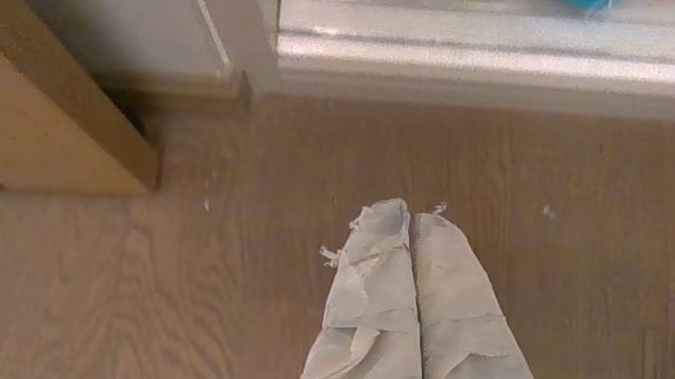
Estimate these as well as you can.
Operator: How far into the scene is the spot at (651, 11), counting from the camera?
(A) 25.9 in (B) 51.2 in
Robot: A
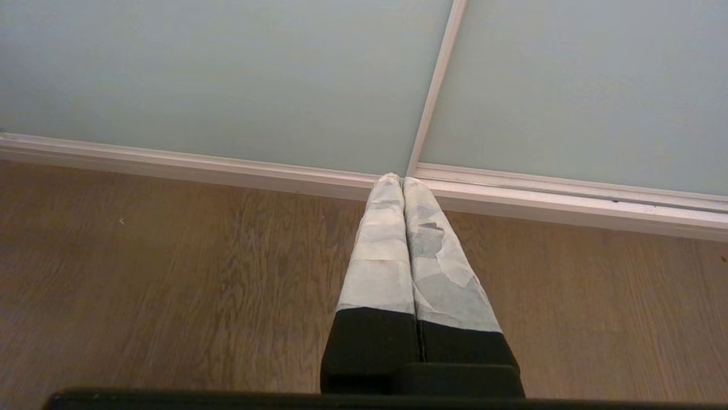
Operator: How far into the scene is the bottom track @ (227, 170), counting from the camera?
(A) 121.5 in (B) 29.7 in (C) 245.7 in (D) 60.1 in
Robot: B
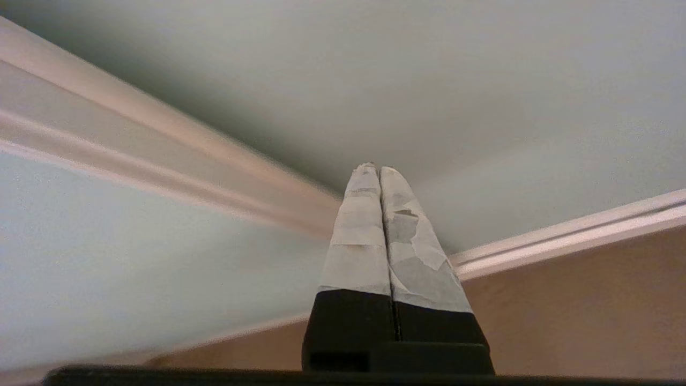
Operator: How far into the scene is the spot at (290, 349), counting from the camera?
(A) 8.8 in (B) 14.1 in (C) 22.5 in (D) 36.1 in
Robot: D
